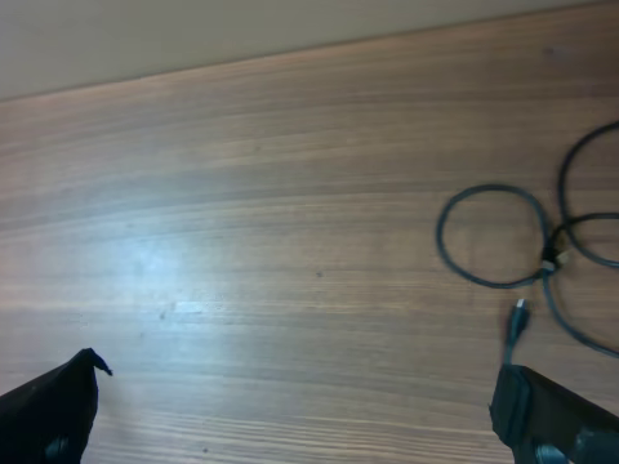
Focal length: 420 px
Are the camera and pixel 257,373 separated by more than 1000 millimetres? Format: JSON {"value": false}
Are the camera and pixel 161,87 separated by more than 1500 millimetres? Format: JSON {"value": false}
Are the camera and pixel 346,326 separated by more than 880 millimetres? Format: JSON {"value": false}
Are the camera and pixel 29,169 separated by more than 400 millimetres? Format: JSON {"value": true}
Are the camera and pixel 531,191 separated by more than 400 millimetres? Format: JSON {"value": true}
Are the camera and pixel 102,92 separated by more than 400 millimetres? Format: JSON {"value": true}
